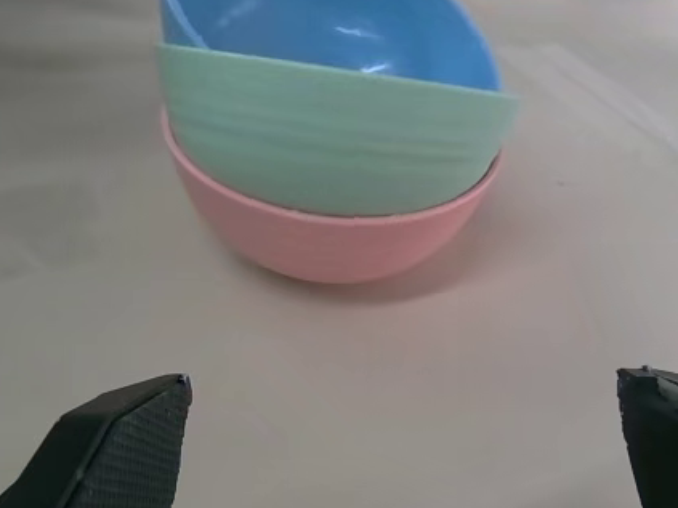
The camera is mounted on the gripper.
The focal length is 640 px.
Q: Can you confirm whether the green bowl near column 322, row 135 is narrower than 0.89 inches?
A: no
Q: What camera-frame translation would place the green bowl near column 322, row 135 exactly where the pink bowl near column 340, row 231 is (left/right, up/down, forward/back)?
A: 0.2 inches right; 1.0 inches down; 0.8 inches forward
